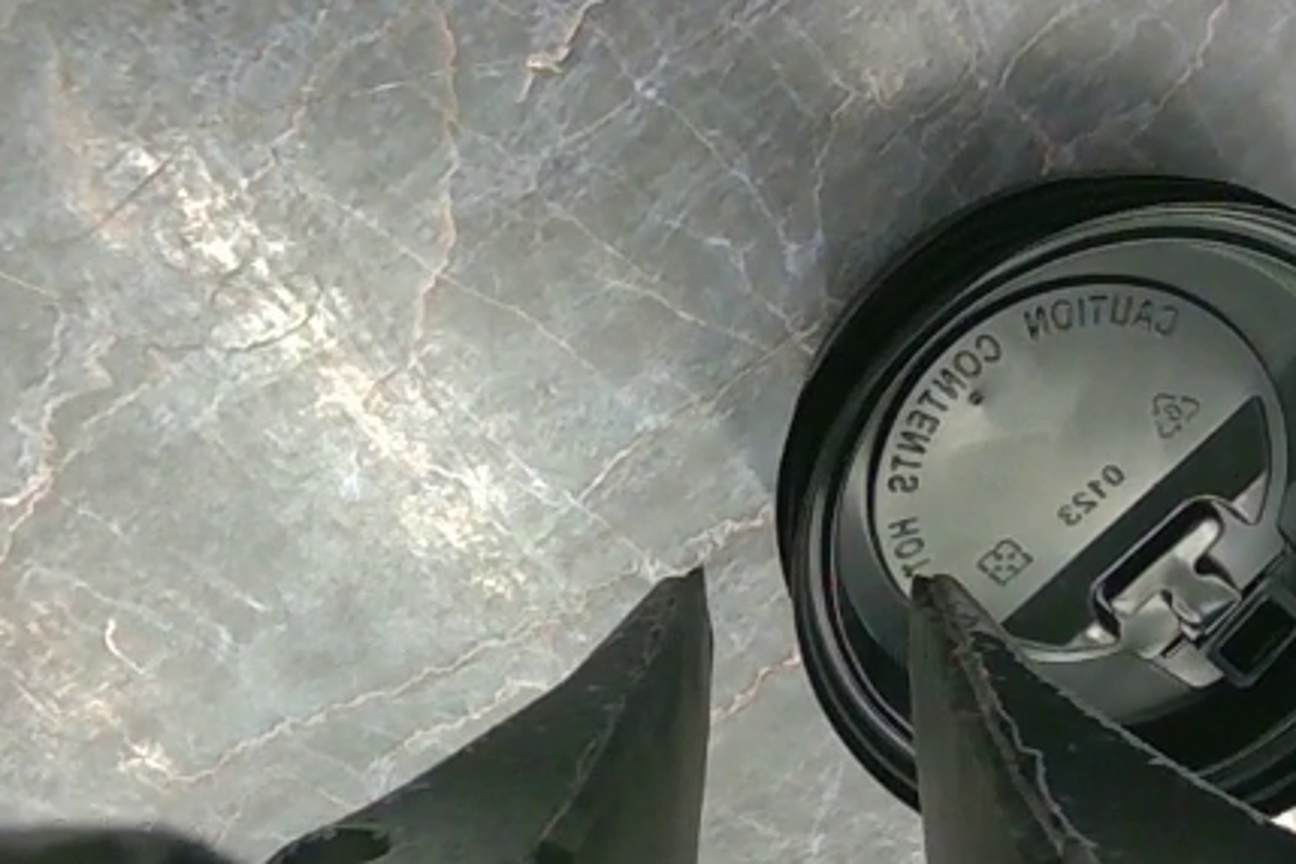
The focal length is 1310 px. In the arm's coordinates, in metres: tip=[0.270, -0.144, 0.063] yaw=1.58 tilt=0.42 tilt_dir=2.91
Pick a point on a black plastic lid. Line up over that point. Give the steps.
Black plastic lid: at (1143, 415)
Going straight down, the gripper lands at: (790, 507)
Offset right in the image ≈ 0.048 m
Offset up in the image ≈ 0.008 m
Image right, in the arm's axes = (cos(yaw), sin(yaw)) = (cos(1.58), sin(1.58)) = (-0.009, 1.000)
Image up, in the arm's axes = (-sin(yaw), cos(yaw)) = (-1.000, -0.009)
Move = offset right * image right + offset up * image up = 0.048 * (-0.009, 1.000) + 0.008 * (-1.000, -0.009) = (-0.008, 0.048) m
New position = tip + move = (0.270, -0.144) + (-0.008, 0.048) = (0.262, -0.096) m
Distance to move = sqrt((-0.008)^2 + 0.048^2) = 0.049 m
Already lined up (within 0.02 m)? 0.049 >= 0.02, so no
